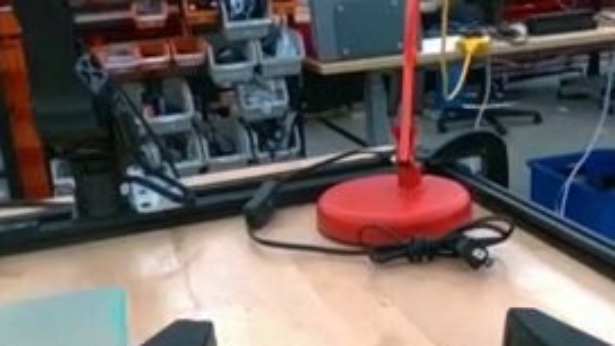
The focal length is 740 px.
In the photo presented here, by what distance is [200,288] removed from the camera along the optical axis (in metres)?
0.589

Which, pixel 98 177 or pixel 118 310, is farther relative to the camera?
pixel 98 177

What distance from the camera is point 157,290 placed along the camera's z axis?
23.45 inches

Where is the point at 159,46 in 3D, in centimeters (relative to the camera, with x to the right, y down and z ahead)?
(-46.7, -39.4, 231.1)

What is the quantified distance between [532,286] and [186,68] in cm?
187.7

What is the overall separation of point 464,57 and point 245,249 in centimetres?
177.1

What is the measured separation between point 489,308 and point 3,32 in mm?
2209

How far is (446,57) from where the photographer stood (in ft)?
7.518

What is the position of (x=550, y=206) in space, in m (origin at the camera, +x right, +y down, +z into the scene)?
(0.891, 0.128, 2.704)

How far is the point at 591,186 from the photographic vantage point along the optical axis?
2.720m

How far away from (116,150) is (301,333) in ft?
1.058

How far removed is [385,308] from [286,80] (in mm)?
1849

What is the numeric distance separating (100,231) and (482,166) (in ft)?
1.368

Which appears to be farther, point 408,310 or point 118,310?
point 408,310

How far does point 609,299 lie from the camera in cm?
50.9

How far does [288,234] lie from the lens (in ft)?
2.253

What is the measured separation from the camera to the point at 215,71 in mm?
2239

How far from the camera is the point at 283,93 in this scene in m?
2.334

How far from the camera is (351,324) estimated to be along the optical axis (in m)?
0.510

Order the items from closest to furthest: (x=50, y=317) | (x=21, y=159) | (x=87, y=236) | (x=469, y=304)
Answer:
1. (x=50, y=317)
2. (x=469, y=304)
3. (x=87, y=236)
4. (x=21, y=159)

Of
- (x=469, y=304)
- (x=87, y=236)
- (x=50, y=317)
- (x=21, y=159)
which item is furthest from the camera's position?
(x=21, y=159)

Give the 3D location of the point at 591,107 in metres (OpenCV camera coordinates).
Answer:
(1.473, -0.336, 3.856)
